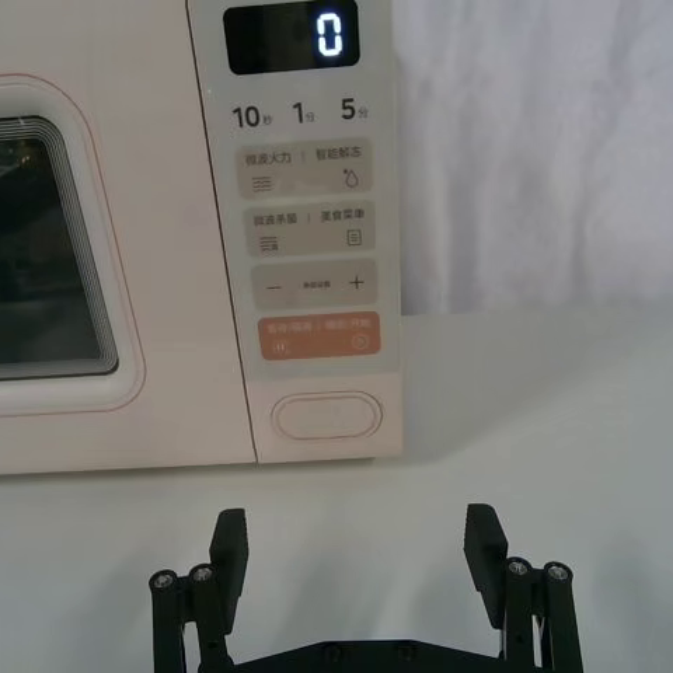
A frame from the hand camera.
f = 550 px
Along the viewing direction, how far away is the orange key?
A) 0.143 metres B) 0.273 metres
B) 0.273 metres

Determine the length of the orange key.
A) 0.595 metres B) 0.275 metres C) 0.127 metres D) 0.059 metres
D) 0.059 metres

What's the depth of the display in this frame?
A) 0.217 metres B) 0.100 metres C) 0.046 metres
A) 0.217 metres

